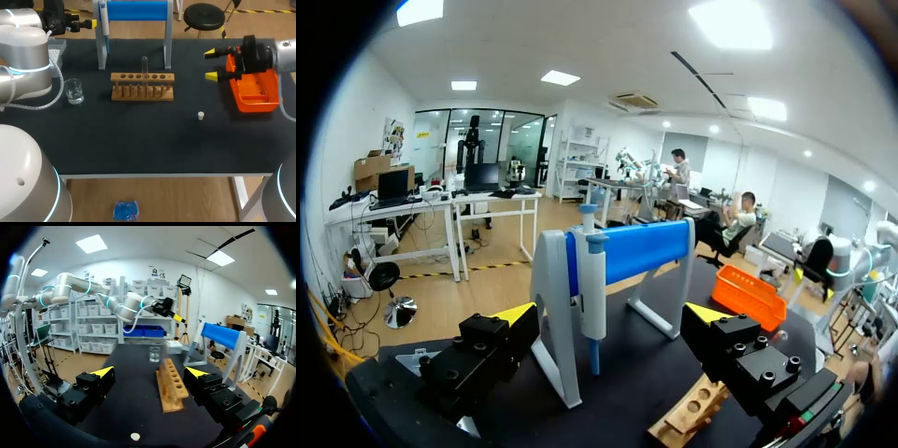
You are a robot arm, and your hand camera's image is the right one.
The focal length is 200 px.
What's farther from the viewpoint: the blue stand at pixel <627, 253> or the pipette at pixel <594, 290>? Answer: the blue stand
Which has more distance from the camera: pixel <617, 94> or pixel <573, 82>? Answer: pixel <617, 94>
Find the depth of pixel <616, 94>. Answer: 3.32 m
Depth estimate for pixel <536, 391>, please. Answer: 0.24 m
